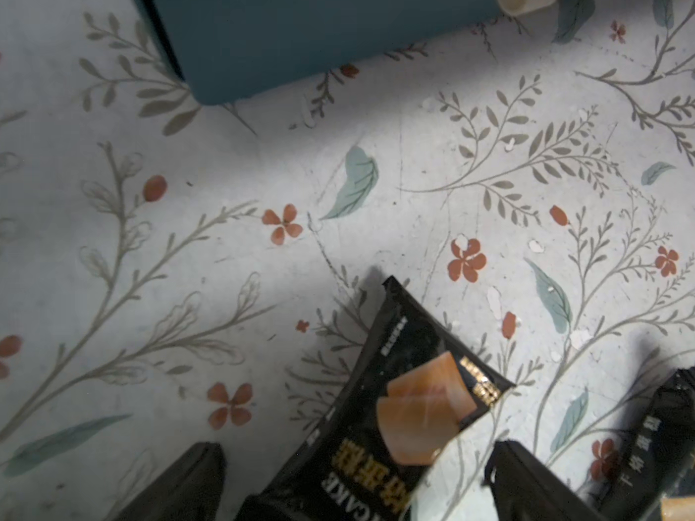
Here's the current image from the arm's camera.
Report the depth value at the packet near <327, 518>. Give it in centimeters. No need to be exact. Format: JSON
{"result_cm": 9}
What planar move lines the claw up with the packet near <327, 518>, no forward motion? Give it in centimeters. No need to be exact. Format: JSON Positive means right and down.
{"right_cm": -1, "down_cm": 1}
